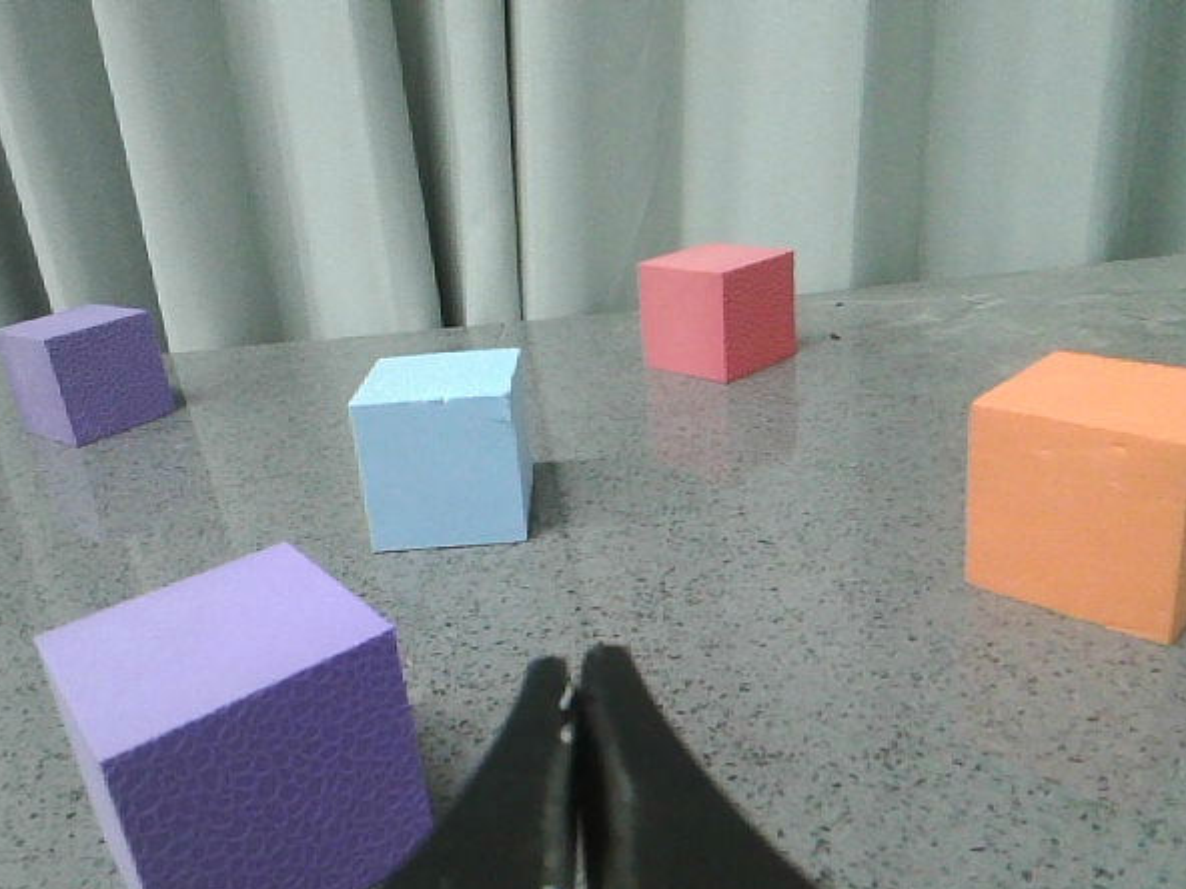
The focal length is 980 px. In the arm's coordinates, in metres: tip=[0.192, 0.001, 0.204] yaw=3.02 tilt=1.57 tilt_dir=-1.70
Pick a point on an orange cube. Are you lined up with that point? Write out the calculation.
Orange cube: pixel (1092, 491)
Spot straight below the gripper: below the image
Error right in the image: about 0.137 m
Error up in the image: about 0.160 m
Image right, in the arm's axes = (cos(yaw), sin(yaw)) = (cos(3.02), sin(3.02)) = (-0.993, 0.121)
Image up, in the arm's axes = (-sin(yaw), cos(yaw)) = (-0.121, -0.993)
Move = error right * image right + error up * image up = 0.137 * (-0.993, 0.121) + 0.160 * (-0.121, -0.993) = (-0.155, -0.142) m
Goal = tip + move = (0.192, 0.001) + (-0.155, -0.142) = (0.037, -0.141) m
Distance to move = sqrt((-0.155)^2 + (-0.142)^2) = 0.210 m
Lined up (within 0.02 m)? 0.210 >= 0.02, so no
